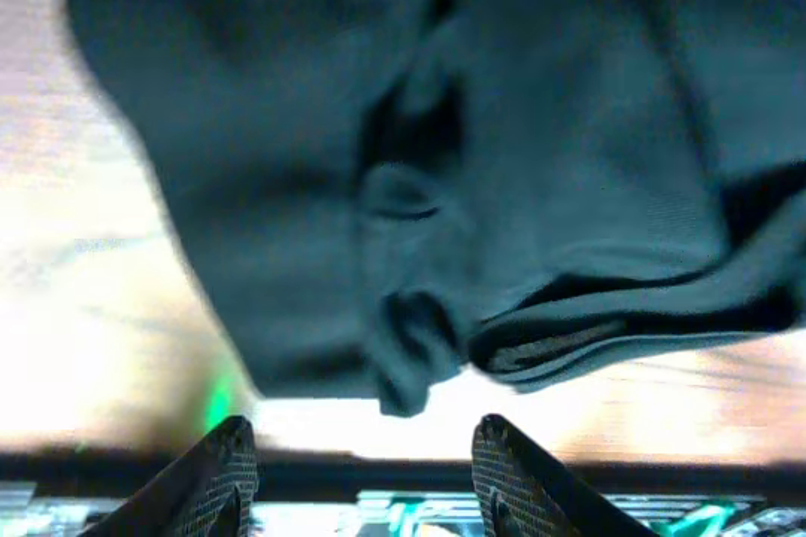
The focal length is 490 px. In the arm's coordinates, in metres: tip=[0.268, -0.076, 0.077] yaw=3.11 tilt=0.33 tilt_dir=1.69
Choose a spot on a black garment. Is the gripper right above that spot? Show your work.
Black garment: pixel (508, 185)
Where the gripper would land: (350, 184)
Gap right in the picture ≈ 0.051 m
Gap up in the picture ≈ 0.001 m
Picture right, in the arm's axes = (cos(yaw), sin(yaw)) = (cos(3.11), sin(3.11)) = (-1.000, 0.032)
Picture up, in the arm's axes = (-sin(yaw), cos(yaw)) = (-0.032, -1.000)
Move = gap right · picture right + gap up · picture up = 0.051 · (-1.000, 0.032) + 0.001 · (-0.032, -1.000) = (-0.051, 0.001) m
Target = tip + move = (0.268, -0.076) + (-0.051, 0.001) = (0.217, -0.075) m
Distance to move = √((-0.051)² + 0.001²) = 0.051 m
Lined up (within 0.02 m)? 0.051 ≥ 0.02, so no
